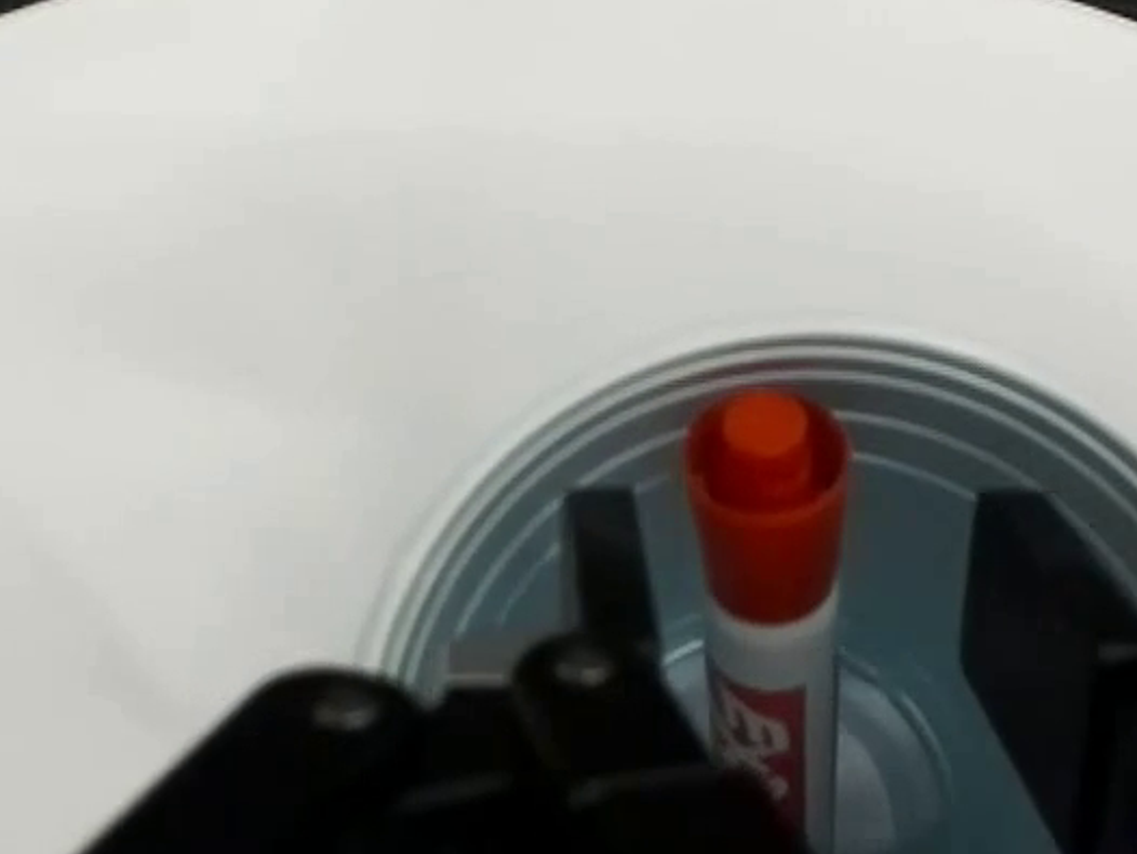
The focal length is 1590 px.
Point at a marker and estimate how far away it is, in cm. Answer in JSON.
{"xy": [766, 446], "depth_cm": 16.9}
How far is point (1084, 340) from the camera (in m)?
0.284
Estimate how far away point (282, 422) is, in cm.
29.7
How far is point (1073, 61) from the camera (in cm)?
29.8
